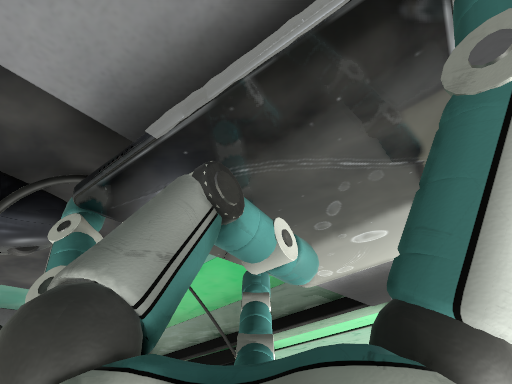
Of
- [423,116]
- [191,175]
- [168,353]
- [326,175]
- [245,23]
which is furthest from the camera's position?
[168,353]

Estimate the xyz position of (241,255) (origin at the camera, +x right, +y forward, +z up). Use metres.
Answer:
(-0.005, 0.098, -0.020)

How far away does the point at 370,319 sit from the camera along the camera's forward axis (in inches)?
25.23

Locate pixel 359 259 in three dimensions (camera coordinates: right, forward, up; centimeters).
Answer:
(8.9, 26.6, -5.8)

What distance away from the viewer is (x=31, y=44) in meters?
0.10

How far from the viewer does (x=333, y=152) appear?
0.454ft

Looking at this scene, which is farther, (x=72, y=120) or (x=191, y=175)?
(x=72, y=120)

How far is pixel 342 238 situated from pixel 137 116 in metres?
0.16

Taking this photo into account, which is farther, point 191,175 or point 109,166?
point 109,166

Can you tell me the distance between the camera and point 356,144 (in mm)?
136

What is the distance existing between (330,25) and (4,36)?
0.336ft

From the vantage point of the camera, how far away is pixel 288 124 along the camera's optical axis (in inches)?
4.71

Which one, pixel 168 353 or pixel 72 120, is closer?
pixel 72 120

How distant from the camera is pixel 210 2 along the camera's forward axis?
98 millimetres

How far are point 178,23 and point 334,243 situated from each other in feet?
0.58

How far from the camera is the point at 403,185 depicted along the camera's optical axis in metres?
0.17

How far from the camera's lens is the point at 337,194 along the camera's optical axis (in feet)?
0.56

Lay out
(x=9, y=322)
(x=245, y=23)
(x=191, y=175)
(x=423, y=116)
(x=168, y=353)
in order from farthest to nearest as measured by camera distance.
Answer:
(x=168, y=353)
(x=423, y=116)
(x=245, y=23)
(x=191, y=175)
(x=9, y=322)

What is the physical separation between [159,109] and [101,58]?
2.7 centimetres

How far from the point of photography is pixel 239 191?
91 millimetres

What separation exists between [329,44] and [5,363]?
0.10 m

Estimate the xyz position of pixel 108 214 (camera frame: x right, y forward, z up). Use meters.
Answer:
(-0.073, 0.153, -0.011)
